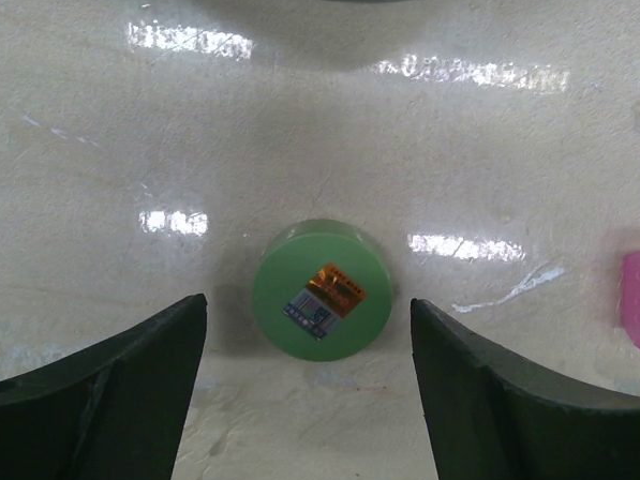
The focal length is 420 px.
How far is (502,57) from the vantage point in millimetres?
140

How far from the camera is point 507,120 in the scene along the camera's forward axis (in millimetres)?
146

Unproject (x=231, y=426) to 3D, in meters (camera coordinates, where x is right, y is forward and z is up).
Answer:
(-0.038, 0.179, -0.080)

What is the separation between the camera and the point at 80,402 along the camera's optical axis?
2.88 inches

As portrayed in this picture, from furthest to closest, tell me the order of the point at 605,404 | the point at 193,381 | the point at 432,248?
the point at 432,248 → the point at 193,381 → the point at 605,404

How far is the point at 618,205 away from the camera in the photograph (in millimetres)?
154

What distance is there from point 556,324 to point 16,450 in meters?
0.177

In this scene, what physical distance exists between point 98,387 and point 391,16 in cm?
13.4

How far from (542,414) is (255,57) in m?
0.130

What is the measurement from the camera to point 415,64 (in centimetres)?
14.1

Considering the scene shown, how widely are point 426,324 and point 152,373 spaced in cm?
7.7

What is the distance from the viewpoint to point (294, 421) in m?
0.179

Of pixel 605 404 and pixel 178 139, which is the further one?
pixel 178 139

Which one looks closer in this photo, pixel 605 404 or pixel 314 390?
pixel 605 404

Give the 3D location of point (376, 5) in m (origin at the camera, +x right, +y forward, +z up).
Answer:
(0.019, 0.136, 0.077)

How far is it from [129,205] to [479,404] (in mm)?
132

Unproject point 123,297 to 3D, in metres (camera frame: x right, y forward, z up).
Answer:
(-0.076, 0.163, -0.022)

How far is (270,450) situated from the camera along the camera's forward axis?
0.183 m

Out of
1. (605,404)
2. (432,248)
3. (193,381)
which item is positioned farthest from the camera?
(432,248)

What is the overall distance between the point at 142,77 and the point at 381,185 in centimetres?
9.0

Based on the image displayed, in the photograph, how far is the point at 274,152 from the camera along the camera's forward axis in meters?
0.148

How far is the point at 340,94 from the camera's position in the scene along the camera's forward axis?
0.143m

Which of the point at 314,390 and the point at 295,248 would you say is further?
the point at 314,390
